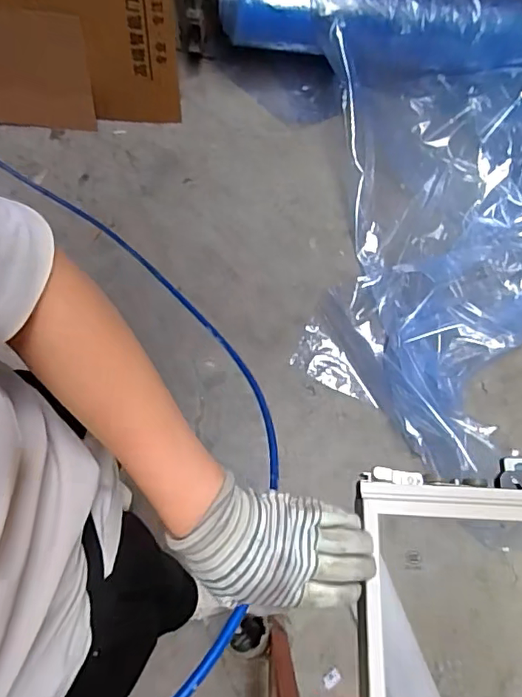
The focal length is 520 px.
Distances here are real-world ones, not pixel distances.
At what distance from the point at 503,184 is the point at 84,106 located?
1.329m

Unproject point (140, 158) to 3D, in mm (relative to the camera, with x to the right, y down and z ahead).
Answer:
(-376, -601, 1624)

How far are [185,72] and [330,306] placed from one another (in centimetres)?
97.7

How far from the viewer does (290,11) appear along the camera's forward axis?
151.4 centimetres

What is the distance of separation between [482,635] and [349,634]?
0.302m

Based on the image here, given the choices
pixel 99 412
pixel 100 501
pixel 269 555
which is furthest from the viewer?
pixel 100 501

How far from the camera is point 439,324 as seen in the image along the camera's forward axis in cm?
139.6

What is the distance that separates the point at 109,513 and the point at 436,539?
43.62 inches

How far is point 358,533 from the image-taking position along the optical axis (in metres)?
0.425

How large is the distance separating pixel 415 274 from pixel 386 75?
2.278 ft

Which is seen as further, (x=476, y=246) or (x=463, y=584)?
(x=476, y=246)

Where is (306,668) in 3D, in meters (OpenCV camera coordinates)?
(0.106, 0.729, 1.224)

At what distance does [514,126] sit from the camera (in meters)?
1.606

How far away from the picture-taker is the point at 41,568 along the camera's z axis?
331 mm

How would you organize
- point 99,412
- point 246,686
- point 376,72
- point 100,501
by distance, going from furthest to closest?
point 376,72
point 246,686
point 100,501
point 99,412

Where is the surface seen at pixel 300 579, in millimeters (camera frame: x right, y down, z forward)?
(30, 171, 395)

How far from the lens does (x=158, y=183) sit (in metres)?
1.585

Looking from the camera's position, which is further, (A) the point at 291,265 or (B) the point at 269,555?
(A) the point at 291,265

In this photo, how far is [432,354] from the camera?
1378mm

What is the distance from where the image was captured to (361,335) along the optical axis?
1.475 metres

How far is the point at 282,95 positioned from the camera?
5.815 ft

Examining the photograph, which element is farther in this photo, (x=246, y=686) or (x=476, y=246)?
(x=476, y=246)

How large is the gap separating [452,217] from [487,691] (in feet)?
4.136
